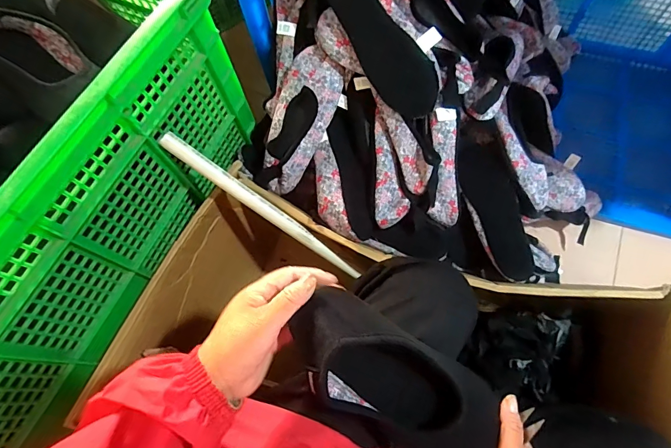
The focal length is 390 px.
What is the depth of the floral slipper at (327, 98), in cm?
66.7
